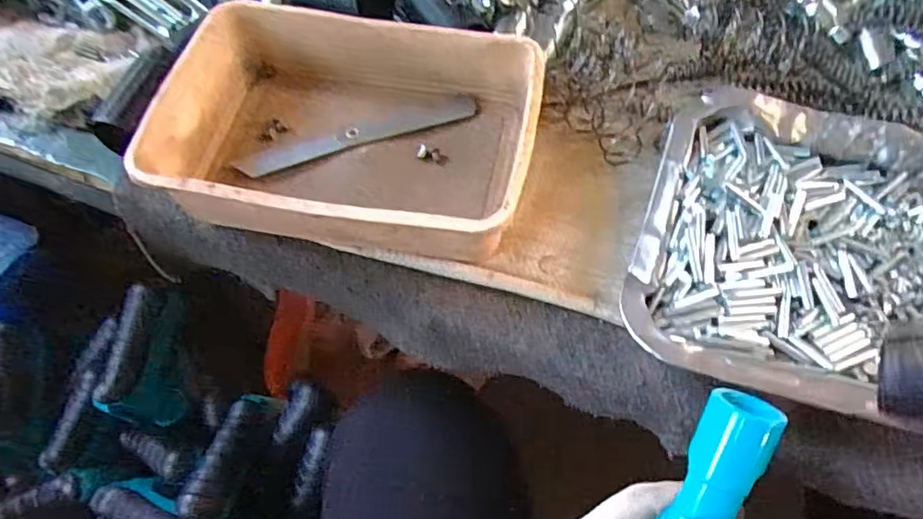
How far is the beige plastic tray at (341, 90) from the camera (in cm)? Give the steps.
Endpoints: (146, 108), (531, 161)
Real size ≈ 22.3 cm
Size in pixels = √((531 − 146)² + (161 − 108)²) = 389 px
Focal length ≈ 580 px
Distance = focal length × real size ÷ size in pixels = 580 × 22.3 ÷ 389 = 33.2 cm
